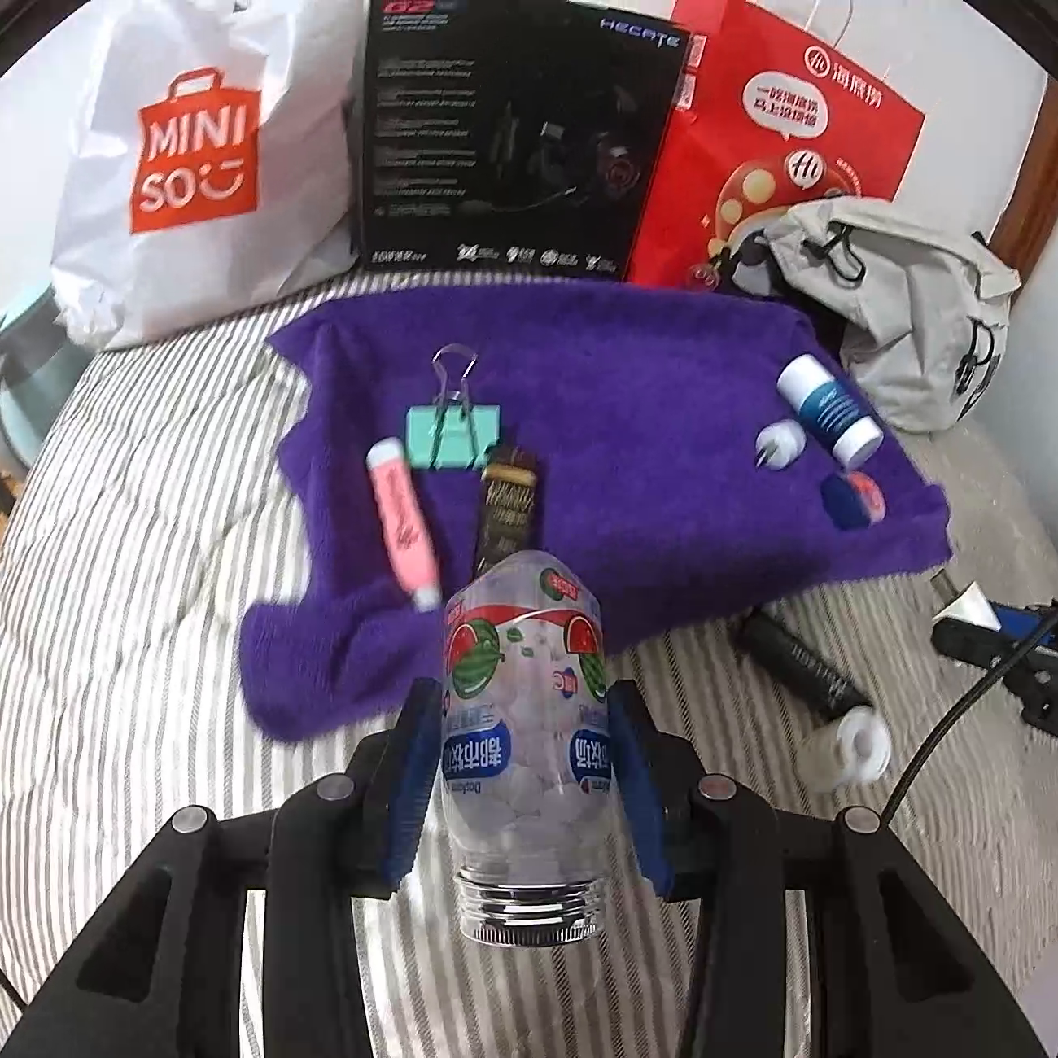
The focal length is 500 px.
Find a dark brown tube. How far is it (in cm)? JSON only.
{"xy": [508, 505], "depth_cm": 19.9}
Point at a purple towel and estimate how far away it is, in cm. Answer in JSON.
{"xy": [614, 391], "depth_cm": 27.1}
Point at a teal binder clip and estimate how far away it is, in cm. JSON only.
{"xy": [452, 435], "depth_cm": 21.8}
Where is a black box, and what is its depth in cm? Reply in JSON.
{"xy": [517, 137], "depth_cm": 24.6}
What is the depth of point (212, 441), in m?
0.23
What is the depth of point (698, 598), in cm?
18.0
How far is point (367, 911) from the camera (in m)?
0.13
